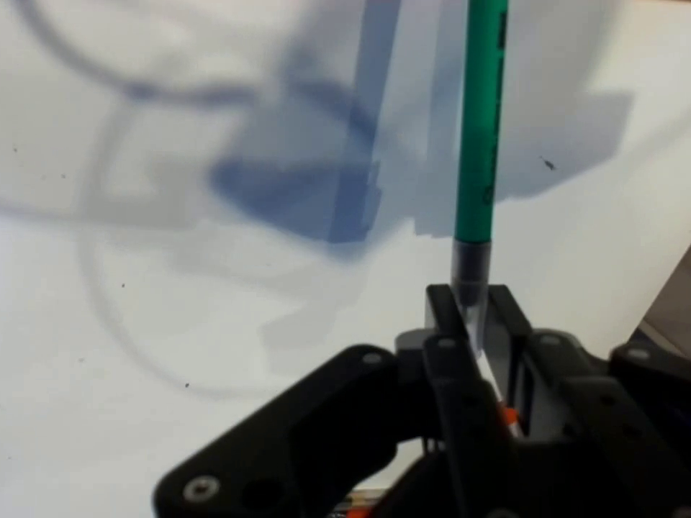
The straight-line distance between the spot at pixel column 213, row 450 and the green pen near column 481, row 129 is 0.102m.
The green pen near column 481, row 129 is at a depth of 0.140m.
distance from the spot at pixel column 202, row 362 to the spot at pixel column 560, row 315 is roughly 0.186m
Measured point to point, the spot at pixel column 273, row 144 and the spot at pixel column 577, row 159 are 0.125m apart.
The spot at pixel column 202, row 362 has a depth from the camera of 0.242m.
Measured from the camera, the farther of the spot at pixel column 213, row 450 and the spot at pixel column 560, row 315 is the spot at pixel column 560, row 315.
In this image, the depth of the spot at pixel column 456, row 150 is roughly 0.199m.
